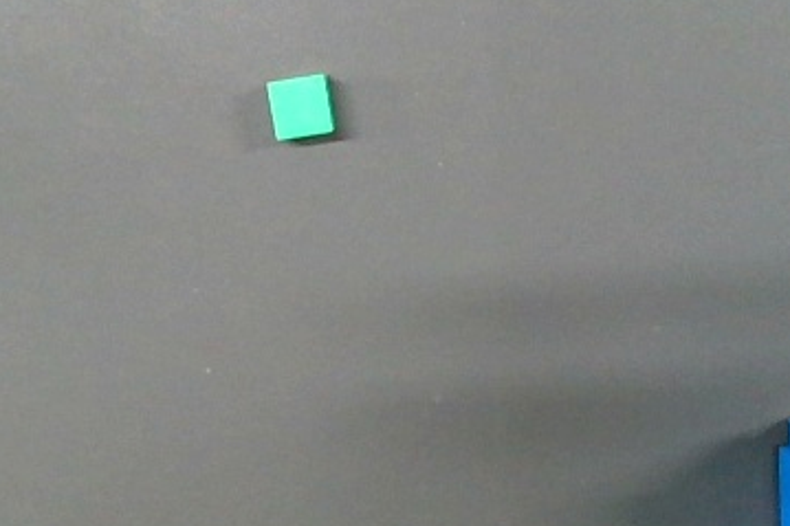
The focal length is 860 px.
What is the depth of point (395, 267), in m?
0.58
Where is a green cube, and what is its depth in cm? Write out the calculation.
Location: (300, 104)
Endpoints: (296, 77), (305, 138)
Span in pixels = √((305 - 296)² + (138 - 77)²) = 62 px
Physical span ≈ 3.7 cm
Depth = focal length × physical span / span in pixels = 860 × 3.7 / 62 = 51.3 cm
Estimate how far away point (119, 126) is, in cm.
55.6
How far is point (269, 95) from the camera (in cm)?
55.0
